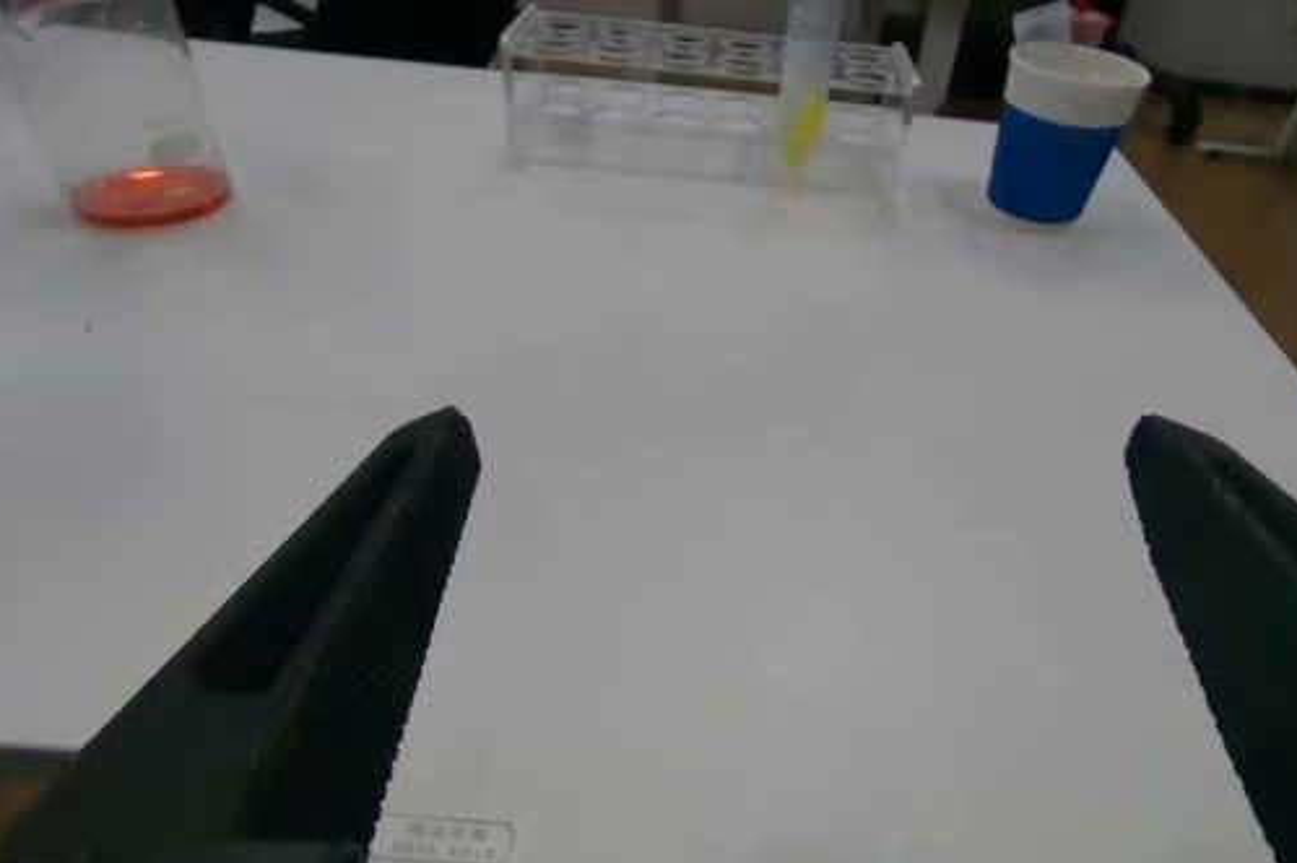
[request] Any idea how wide the cup at (1077, 87) is in centimeters? Roughly is fine.
[reply] 6 centimetres
[request] I'd like the distance from the camera to the cup at (1077, 87).
[A] 75 centimetres
[B] 26 centimetres
[C] 44 centimetres
[D] 16 centimetres
[reply] C
[request] The length of the cup at (1077, 87) is what?
[A] 10 centimetres
[B] 18 centimetres
[reply] A
